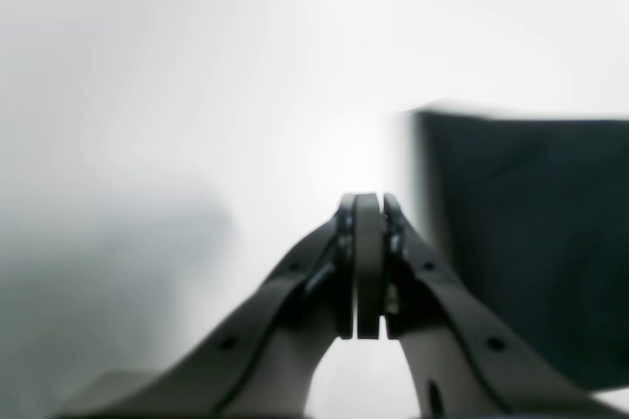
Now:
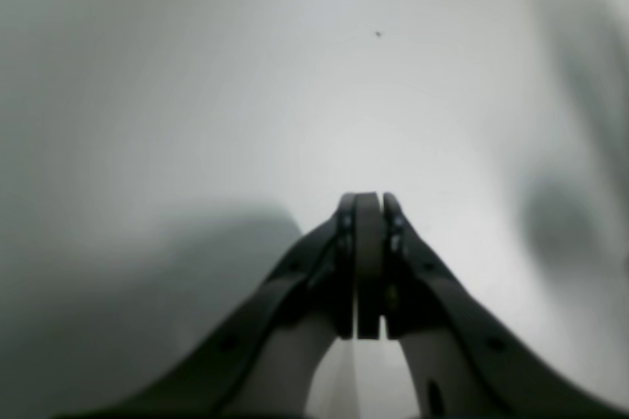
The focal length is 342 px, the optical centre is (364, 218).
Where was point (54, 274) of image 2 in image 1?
[106, 328]
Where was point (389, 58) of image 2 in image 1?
[400, 160]
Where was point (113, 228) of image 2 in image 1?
[160, 291]
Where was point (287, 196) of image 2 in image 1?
hidden
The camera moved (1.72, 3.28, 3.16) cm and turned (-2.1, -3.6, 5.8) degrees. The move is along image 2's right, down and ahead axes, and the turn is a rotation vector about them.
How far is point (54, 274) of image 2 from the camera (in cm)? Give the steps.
Same point in image 1: (106, 328)
Lens distortion: small
Without the rotation = (106, 328) rotated by (2.1, 3.6, -5.8) degrees = (152, 333)
Parallax in x = 152 - 54 = 98 px
Pixels from centre = 152 - 364 = -212 px
Depth = (focal length * move right - pixels from centre * move ahead) / parallax = (342 * 1.72 - (-212) * 3.16) / 98 = (588.24 - (-669.92)) / 98 = 1258.16 / 98 = 12.8 cm
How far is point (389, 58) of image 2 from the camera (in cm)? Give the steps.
Same point in image 1: (400, 160)
Lens distortion: small
Without the rotation = (400, 160) rotated by (2.1, 3.6, -5.8) degrees = (415, 142)
Parallax in y = 142 - 58 = 84 px
Pixels from centre = 142 - 218 = -76 px
Depth = (focal length * move down - pixels from centre * move ahead) / parallax = (342 * 3.28 - (-76) * 3.16) / 84 = (1121.76 - (-240.16)) / 84 = 1361.92 / 84 = 16.2 cm
